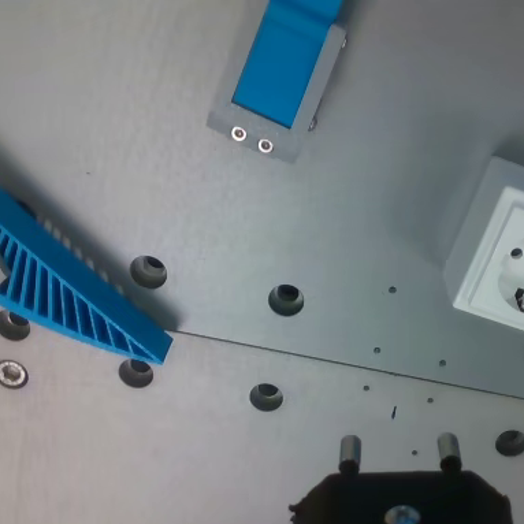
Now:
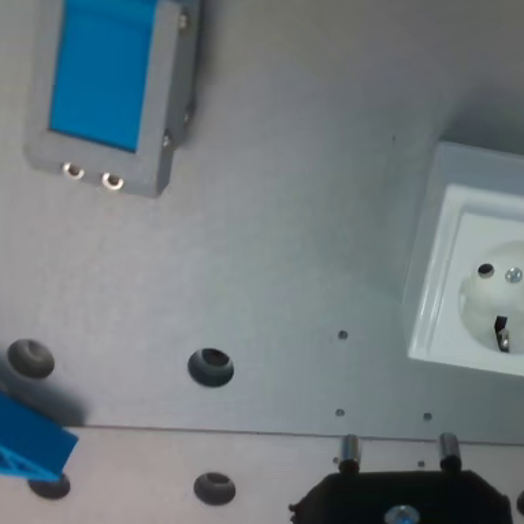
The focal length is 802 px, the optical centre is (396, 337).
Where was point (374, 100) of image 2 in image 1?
[453, 118]
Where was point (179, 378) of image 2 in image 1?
[259, 305]
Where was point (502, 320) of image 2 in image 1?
[521, 291]
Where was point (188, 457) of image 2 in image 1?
[251, 368]
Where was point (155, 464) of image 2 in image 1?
[224, 371]
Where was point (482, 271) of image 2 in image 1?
[513, 253]
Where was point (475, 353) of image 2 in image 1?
[502, 310]
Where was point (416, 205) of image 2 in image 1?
[467, 200]
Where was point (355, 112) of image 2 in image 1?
[437, 125]
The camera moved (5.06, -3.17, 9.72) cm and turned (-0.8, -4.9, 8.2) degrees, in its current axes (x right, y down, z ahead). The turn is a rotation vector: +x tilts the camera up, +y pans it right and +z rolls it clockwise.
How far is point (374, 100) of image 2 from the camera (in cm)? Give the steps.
Match in image 1: (453, 118)
Lens distortion: small
Corrected for the turn = (453, 118) rotated by (0.8, 4.9, -8.2) degrees = (489, 93)
Shift in x = 489 - 374 = 115 px
Pixels from centre = 489 - 396 = 93 px
Depth = (focal length * move right - pixels from centre * move ahead) / shift = (802 * 5.06 - 93 * 9.72) / 115 = (4058.12 - 903.96) / 115 = 3154.16 / 115 = 27.4 cm
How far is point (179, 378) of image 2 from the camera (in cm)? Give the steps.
Match in image 1: (259, 305)
Lens distortion: small
Corrected for the turn = (259, 305) rotated by (0.8, 4.9, -8.2) degrees = (325, 309)
Shift in x = 325 - 179 = 146 px
Pixels from centre = 325 - 396 = -71 px
Depth = (focal length * move right - pixels from centre * move ahead) / shift = (802 * 5.06 - (-71) * 9.72) / 146 = (4058.12 - (-690.12)) / 146 = 4748.24 / 146 = 32.5 cm
